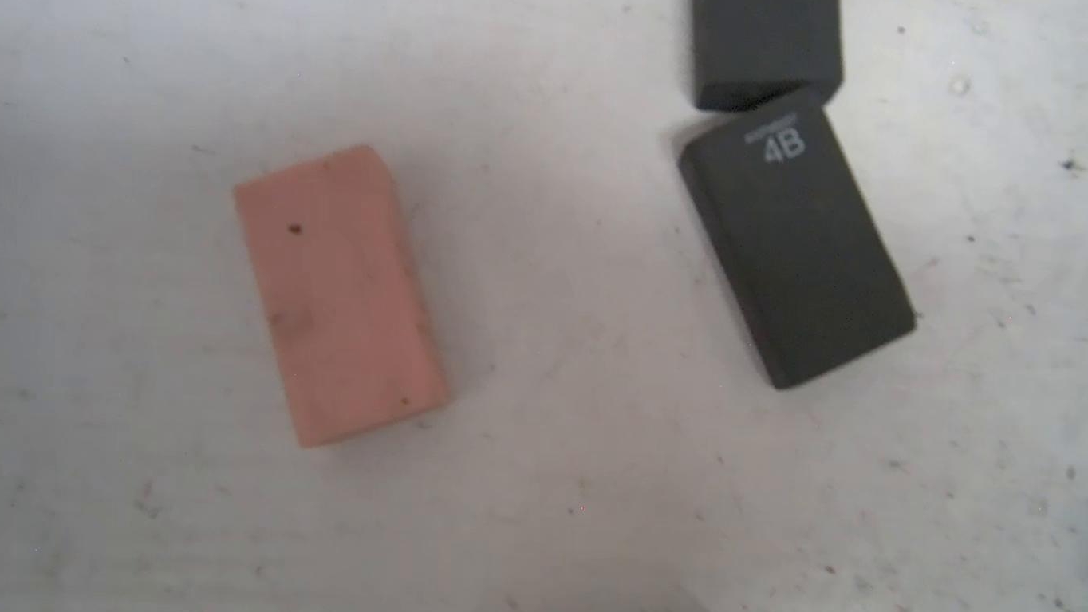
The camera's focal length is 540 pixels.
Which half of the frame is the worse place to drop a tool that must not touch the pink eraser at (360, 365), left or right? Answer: left
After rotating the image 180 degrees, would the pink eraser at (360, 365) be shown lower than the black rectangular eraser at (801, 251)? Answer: no
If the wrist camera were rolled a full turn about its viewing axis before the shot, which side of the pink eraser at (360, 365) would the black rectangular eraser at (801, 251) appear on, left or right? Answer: right
